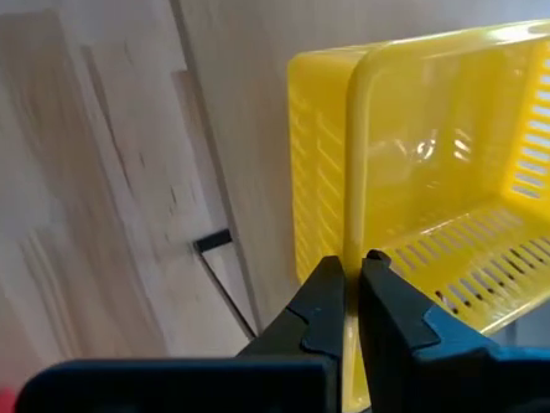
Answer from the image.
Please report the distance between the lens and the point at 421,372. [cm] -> Around 5 centimeters.
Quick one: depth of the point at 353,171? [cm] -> Approximately 9 centimeters.
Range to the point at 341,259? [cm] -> Roughly 10 centimeters from the viewpoint.
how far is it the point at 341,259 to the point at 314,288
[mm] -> About 19 millimeters, straight-line.
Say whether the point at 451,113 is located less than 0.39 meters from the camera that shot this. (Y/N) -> Y
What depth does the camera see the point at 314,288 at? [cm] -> Looks like 8 centimeters.
